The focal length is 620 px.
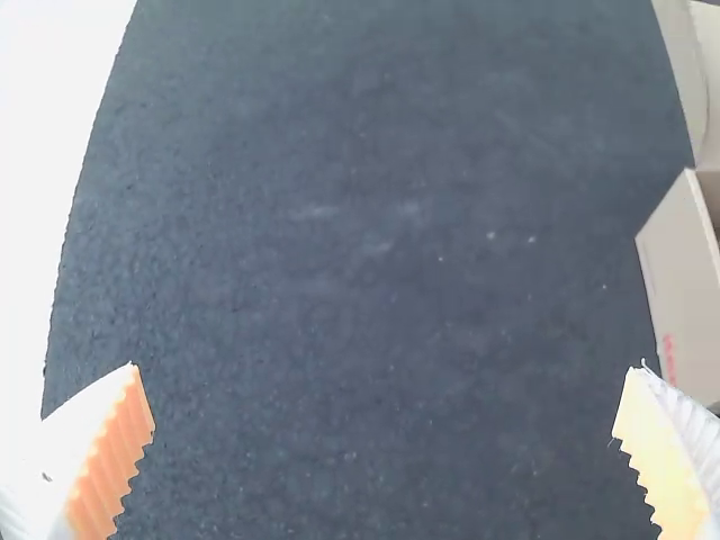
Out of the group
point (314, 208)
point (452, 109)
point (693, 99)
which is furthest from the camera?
point (452, 109)

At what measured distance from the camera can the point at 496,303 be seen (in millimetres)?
364

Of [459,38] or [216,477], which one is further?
[459,38]

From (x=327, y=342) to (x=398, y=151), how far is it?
0.458 ft

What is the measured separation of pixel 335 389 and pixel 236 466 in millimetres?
72

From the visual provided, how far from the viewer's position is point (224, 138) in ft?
1.346

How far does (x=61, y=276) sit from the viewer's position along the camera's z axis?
0.365 m

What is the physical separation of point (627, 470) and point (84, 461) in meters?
0.311

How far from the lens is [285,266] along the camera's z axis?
37.1 cm

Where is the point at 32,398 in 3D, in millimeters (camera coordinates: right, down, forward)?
(-240, 79, 346)

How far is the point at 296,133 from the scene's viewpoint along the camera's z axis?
0.413 metres

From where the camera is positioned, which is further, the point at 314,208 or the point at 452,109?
the point at 452,109

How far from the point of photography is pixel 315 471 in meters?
0.322

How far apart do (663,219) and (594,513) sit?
0.178 m

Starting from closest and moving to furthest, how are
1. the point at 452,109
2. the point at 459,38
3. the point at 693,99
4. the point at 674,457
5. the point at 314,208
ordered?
1. the point at 674,457
2. the point at 693,99
3. the point at 314,208
4. the point at 452,109
5. the point at 459,38

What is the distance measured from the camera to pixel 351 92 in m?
0.428

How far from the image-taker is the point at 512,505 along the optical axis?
1.038 ft

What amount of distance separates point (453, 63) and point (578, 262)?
0.594ft

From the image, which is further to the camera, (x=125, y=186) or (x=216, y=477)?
(x=125, y=186)

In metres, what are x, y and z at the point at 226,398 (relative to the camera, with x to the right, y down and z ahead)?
(-0.091, 0.067, 0.337)

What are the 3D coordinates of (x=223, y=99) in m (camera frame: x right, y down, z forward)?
(-0.121, -0.133, 0.426)

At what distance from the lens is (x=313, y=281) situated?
0.368 meters

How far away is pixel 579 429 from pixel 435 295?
11.7 centimetres
